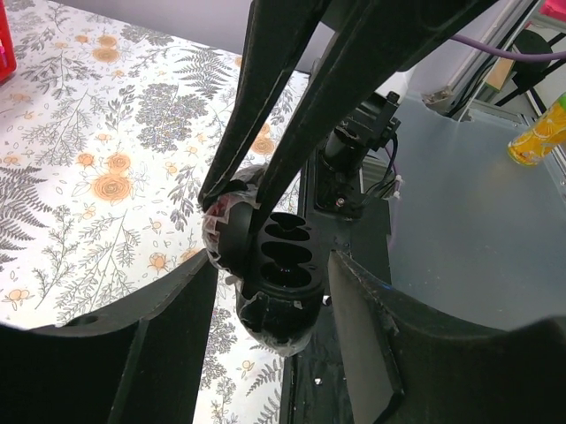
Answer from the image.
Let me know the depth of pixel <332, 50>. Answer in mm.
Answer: 77 mm.
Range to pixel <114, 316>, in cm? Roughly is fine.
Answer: I'd say 8 cm.
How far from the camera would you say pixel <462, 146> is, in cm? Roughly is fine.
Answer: 67 cm or so.
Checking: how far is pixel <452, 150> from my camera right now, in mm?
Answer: I'd say 651 mm.
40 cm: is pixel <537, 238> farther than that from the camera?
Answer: Yes.
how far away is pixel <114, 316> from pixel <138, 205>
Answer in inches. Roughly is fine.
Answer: Straight line: 14 in.
